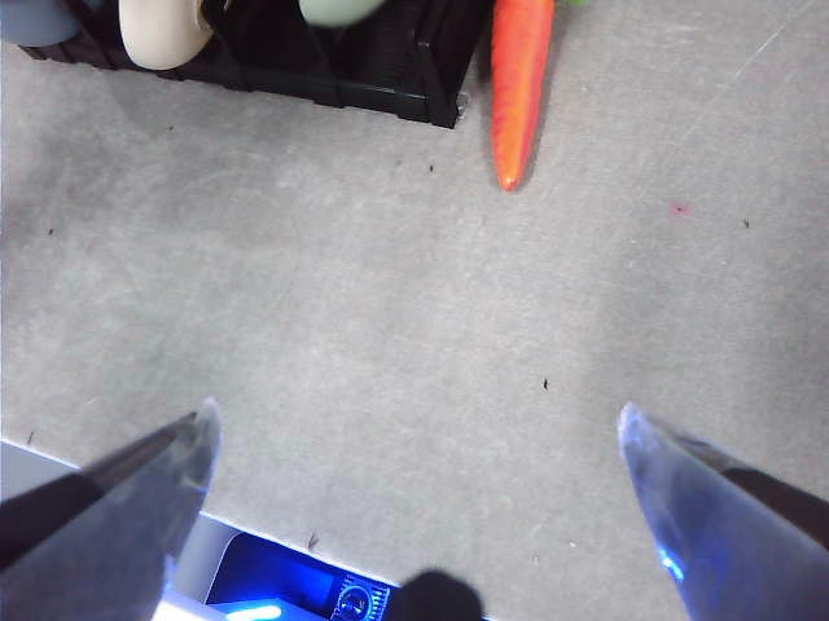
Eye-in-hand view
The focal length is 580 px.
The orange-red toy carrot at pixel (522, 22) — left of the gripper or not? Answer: no
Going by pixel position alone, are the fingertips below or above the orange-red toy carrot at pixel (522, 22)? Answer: below
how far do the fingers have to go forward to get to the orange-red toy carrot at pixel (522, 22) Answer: 296 millimeters
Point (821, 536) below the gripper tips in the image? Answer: yes
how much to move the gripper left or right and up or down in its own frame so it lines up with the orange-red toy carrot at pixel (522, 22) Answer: 63 millimeters right and 107 millimeters up
